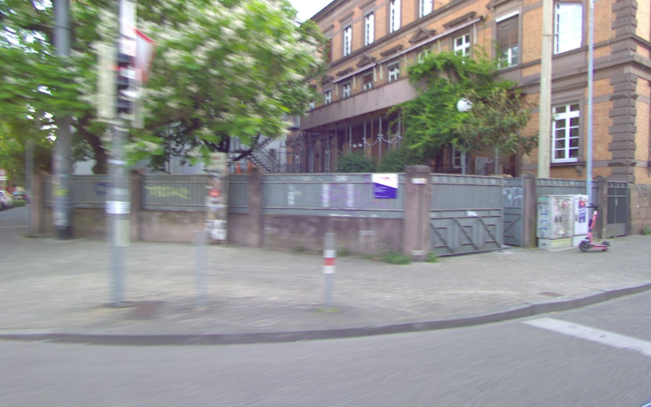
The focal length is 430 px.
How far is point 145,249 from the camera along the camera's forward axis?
31.8 feet

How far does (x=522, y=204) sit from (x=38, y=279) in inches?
481

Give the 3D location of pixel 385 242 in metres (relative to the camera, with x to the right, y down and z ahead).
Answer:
(1.28, 0.79, 9.37)

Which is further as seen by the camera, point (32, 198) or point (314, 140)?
point (314, 140)

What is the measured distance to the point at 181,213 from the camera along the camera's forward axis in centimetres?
1094

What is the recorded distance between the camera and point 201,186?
425 inches

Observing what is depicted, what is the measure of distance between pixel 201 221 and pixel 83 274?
3.82 metres

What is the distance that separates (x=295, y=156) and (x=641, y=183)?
27.7 m

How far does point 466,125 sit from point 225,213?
908 centimetres

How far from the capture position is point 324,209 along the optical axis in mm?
9841

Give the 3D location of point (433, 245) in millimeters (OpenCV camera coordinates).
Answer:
(2329, 864, 9503)

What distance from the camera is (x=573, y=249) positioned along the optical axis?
11.4 m

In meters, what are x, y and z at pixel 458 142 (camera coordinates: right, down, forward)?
(5.17, -2.31, 17.21)

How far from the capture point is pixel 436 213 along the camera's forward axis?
9.56 m

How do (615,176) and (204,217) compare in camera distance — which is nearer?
(204,217)

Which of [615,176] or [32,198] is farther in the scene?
[615,176]

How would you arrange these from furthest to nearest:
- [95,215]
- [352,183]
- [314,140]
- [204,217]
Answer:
[314,140] > [95,215] > [204,217] > [352,183]

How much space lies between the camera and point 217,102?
32.4ft

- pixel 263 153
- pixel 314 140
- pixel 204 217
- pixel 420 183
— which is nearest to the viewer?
pixel 420 183

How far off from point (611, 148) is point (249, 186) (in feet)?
45.6

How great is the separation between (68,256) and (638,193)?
17.9 metres

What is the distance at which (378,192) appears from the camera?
944 cm

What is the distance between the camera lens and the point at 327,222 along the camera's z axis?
974cm
